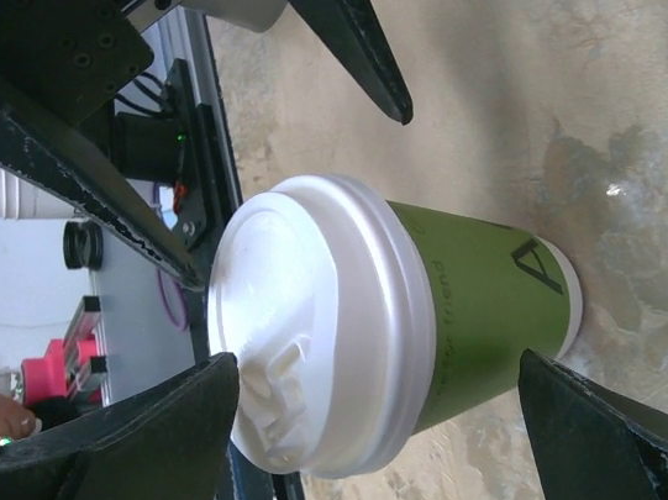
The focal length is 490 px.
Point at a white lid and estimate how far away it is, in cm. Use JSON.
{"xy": [324, 314], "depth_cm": 11.4}
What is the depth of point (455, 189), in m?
0.240
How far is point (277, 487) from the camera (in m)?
0.389
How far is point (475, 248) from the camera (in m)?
0.145
